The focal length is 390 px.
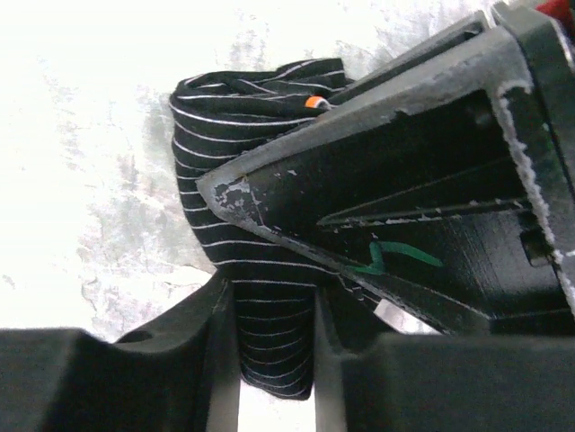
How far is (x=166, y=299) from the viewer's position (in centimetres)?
15.8

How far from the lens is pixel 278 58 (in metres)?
0.129

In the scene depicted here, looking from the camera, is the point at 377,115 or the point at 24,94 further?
the point at 24,94

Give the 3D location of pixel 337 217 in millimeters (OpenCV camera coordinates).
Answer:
(13, 0, 99)

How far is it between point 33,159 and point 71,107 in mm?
22

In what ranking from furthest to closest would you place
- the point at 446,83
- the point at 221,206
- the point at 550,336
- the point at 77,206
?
the point at 77,206, the point at 221,206, the point at 550,336, the point at 446,83

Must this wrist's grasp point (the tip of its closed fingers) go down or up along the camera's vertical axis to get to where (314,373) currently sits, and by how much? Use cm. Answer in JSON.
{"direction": "down", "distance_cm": 3.2}

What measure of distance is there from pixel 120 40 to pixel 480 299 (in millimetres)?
125

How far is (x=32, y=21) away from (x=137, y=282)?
3.65 inches

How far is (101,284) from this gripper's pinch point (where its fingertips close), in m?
0.069

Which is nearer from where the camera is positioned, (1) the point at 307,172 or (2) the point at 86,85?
(1) the point at 307,172

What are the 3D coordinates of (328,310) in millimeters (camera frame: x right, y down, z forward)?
(9, 22, 90)

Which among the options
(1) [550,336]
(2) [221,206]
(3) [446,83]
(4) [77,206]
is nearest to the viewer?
(3) [446,83]

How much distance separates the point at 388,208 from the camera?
0.089m

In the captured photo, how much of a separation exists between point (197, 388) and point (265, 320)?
0.053m

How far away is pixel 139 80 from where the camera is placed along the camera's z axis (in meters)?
0.125

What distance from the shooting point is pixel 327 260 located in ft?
0.350

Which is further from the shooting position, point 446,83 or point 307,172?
point 307,172

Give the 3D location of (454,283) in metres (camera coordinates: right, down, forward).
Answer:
(0.040, 0.016, 0.094)

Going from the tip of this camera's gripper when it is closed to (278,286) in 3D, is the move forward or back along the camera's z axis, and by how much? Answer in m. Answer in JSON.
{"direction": "back", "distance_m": 0.032}

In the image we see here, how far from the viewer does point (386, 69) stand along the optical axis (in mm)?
102

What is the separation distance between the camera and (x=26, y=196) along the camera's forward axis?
5.24 inches

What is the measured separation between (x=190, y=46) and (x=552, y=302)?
0.122 metres

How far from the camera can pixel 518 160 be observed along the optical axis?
5.9 cm

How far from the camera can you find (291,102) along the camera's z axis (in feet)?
0.324

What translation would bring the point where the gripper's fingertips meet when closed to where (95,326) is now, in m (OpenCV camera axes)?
(-0.074, 0.026, 0.008)

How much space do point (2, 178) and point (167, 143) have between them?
5.5cm
